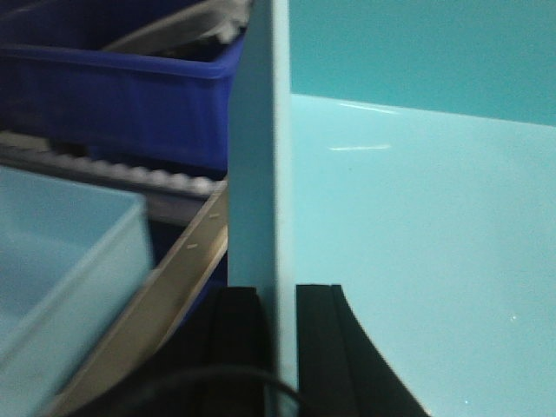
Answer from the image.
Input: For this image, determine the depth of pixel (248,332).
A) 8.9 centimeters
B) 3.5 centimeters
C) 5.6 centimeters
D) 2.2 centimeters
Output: A
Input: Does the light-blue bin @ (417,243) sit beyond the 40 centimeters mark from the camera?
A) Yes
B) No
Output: B
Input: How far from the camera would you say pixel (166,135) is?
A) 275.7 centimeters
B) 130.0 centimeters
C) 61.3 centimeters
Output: C
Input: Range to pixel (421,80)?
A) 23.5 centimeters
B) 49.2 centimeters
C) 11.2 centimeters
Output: A
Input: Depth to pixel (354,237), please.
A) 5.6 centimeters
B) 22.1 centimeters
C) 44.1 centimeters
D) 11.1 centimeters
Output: B
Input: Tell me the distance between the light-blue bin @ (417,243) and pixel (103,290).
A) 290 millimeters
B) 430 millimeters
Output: A
